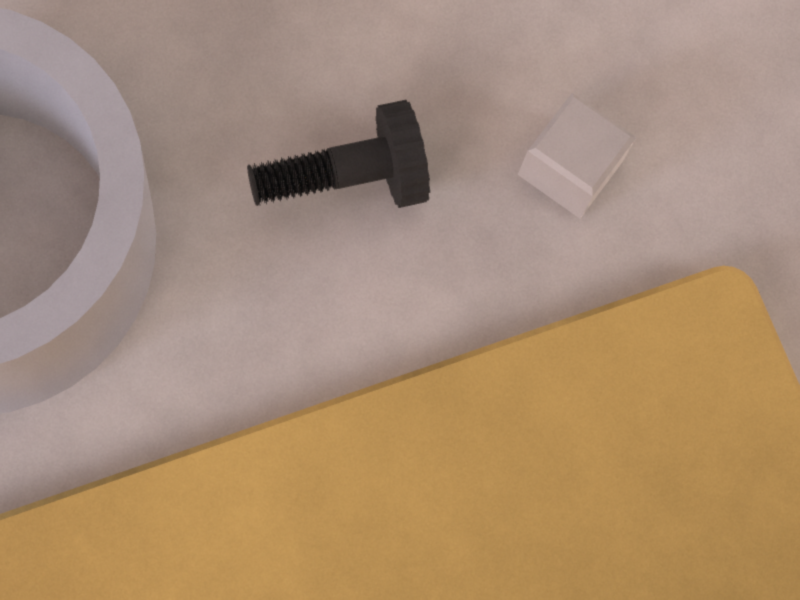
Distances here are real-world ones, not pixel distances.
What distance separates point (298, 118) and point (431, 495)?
0.116 meters

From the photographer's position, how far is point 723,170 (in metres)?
0.483

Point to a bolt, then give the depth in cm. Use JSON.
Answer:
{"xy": [355, 163], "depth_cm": 45.3}

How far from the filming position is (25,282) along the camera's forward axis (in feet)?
1.502

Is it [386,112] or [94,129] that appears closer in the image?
[94,129]

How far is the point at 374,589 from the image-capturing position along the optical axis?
43.0 cm

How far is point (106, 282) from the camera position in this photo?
41.0 centimetres

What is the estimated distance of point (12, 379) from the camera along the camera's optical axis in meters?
0.419

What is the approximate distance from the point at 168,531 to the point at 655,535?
0.127 meters

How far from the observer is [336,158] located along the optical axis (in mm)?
453

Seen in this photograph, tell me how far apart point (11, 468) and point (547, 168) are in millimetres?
165

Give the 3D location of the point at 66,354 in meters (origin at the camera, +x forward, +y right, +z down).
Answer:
(0.423, -0.084, 0.014)

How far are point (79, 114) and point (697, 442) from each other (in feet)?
0.603

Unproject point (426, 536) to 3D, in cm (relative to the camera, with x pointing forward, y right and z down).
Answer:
(43.5, 0.7, 6.1)

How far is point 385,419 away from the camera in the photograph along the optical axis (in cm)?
44.2

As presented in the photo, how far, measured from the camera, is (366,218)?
0.470 metres

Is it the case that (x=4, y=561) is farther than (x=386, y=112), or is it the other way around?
(x=386, y=112)
